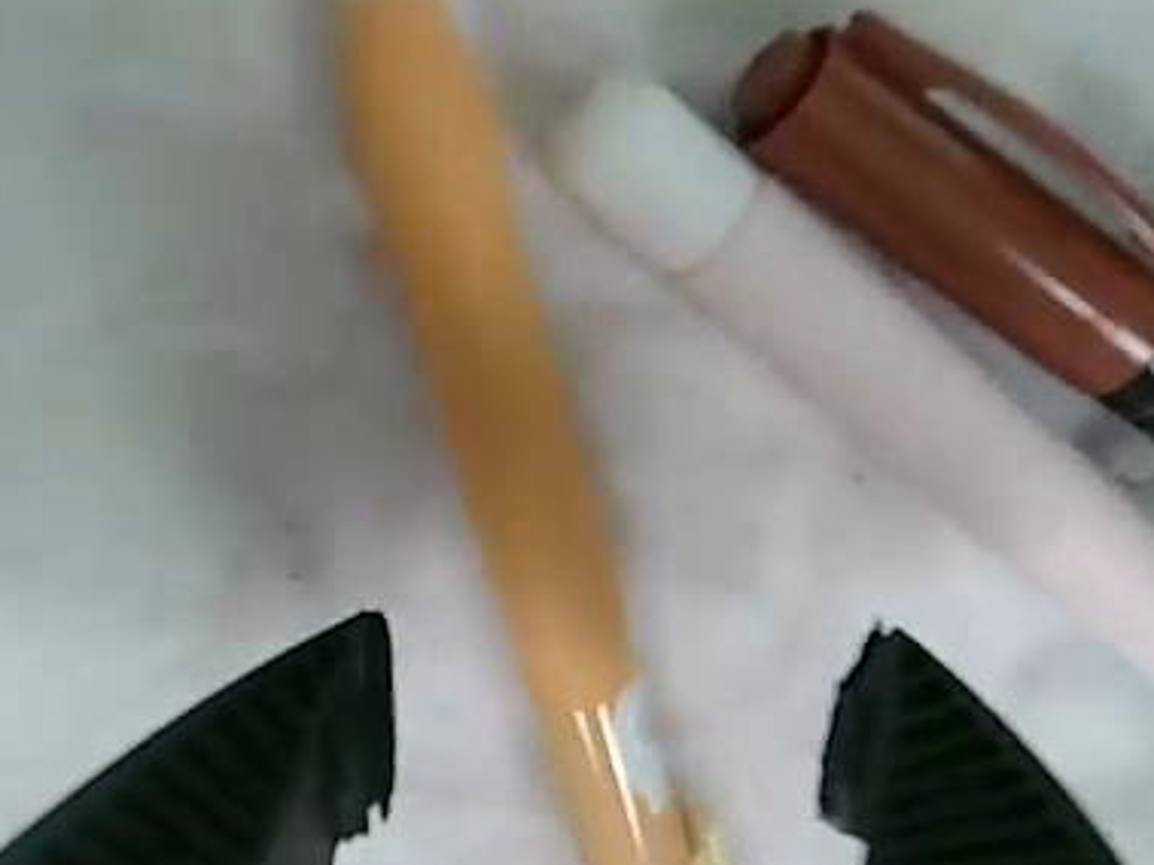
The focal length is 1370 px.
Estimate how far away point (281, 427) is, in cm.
12.8
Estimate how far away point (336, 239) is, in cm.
12.6
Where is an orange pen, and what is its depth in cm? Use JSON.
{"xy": [427, 150], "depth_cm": 12.1}
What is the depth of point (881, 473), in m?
0.139
